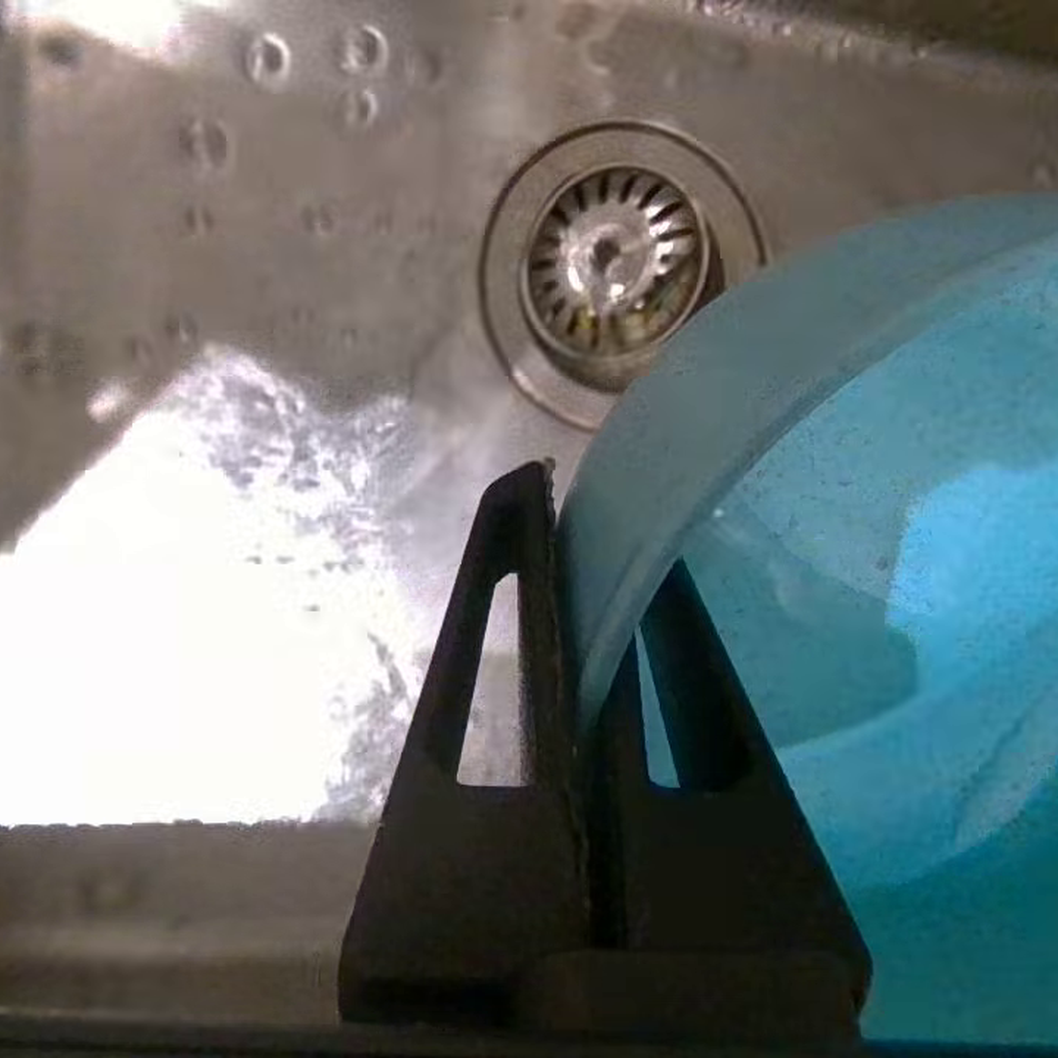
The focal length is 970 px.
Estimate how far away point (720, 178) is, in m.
0.36
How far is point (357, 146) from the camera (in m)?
0.34
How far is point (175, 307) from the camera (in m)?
0.34
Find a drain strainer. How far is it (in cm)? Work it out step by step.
Pixel: (620, 229)
Edges: (500, 355), (704, 154)
Apparent span = √((704 − 500)² + (355 − 154)²) = 286 px
Real span ≈ 10.7 cm
Distance = focal length × real span / apparent span = 970 × 10.7 / 286 = 36.3 cm
